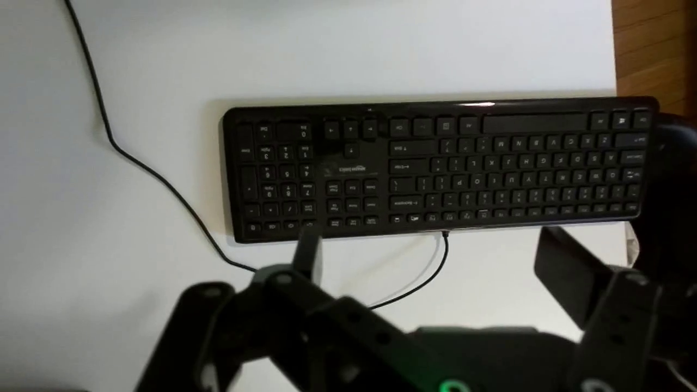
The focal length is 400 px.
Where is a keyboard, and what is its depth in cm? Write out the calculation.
Location: (366, 169)
Endpoints: (227, 175), (645, 163)
Size in the image = √((645 − 227)² + (175 − 163)²) = 418 px
Actual size ≈ 44.8 cm
Distance from the camera = focal length × actual size / size in the image = 400 × 44.8 / 418 = 42.9 cm
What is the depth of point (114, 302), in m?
0.443
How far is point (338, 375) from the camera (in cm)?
10.1
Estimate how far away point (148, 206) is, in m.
0.413
